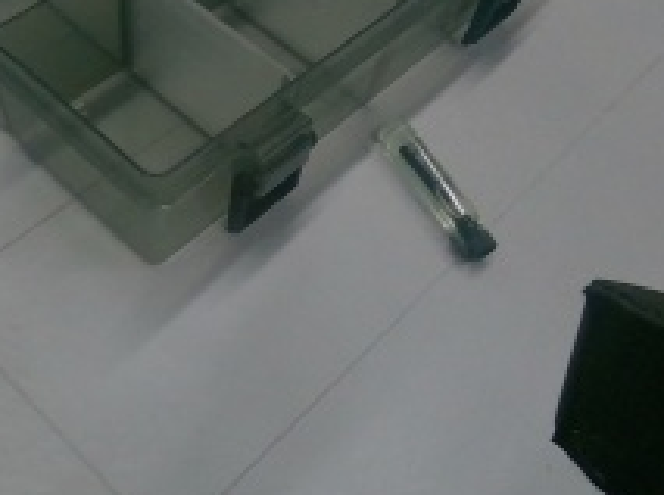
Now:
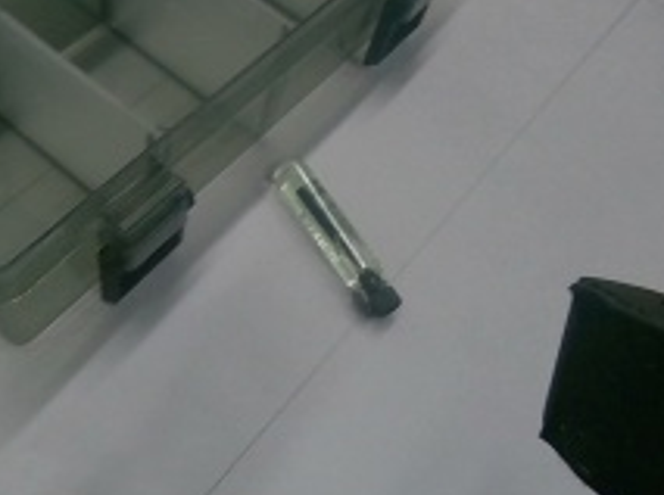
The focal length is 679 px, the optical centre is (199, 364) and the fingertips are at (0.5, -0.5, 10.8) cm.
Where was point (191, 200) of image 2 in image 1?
[313, 142]
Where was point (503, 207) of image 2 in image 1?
[592, 171]
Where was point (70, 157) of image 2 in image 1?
[197, 112]
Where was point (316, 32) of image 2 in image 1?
[426, 3]
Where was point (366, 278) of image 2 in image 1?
[463, 223]
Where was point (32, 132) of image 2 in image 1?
[166, 90]
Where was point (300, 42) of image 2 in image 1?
[414, 8]
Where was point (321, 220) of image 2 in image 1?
[421, 174]
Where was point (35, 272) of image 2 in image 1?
[183, 186]
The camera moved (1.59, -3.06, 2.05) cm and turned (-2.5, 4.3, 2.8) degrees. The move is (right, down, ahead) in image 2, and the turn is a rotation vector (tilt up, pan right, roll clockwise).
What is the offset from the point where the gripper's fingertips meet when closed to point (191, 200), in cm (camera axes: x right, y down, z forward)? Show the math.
Match in image 1: (313, 142)
Lens distortion: small
Without the rotation = (313, 142) rotated by (2.5, -4.3, -2.8) degrees = (251, 107)
Shift in y = 107 − 200 = -93 px
Pixels from centre = 107 − 364 = -257 px
Depth = (focal length × move down − pixels from centre × move ahead) ÷ shift = (679 × (-3.06) − (-257) × 2.05) ÷ (-93) = (-2077.74 − (-526.85)) ÷ (-93) = -1550.89 ÷ (-93) = 16.7 cm
Right of the camera = (x − centre x) × depth ÷ focal length = (191 − 199) × 16.7 ÷ 679 = -0.2 cm
Down from the camera = (y − centre y) × depth ÷ focal length = (200 − 364) × 16.7 ÷ 679 = -4.0 cm
From the fingertips = (right, down, depth) − fingertips = (-0.2, -4.0, 16.7) − (0.5, -0.5, 10.8) = (-0.7, -3.5, 5.9) cm
Between the fingers? no
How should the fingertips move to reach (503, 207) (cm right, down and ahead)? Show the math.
Match in image 1: (592, 171)
Lens distortion: small
Without the rotation = (592, 171) rotated by (2.5, -4.3, -2.8) degrees = (521, 129)
Shift in y = 129 − 207 = -78 px
Pixels from centre = 129 − 364 = -235 px
Depth = (focal length × move down − pixels from centre × move ahead) ÷ shift = (679 × (-3.06) − (-235) × 2.05) ÷ (-78) = (-2077.74 − (-481.75)) ÷ (-78) = -1595.99 ÷ (-78) = 20.5 cm
Right of the camera = (x − centre x) × depth ÷ focal length = (503 − 199) × 20.5 ÷ 679 = 9.2 cm
Down from the camera = (y − centre y) × depth ÷ focal length = (207 − 364) × 20.5 ÷ 679 = -4.7 cm
From the fingertips = (right, down, depth) − fingertips = (9.2, -4.7, 20.5) − (0.5, -0.5, 10.8) = (8.7, -4.2, 9.7) cm
Between the fingers? no
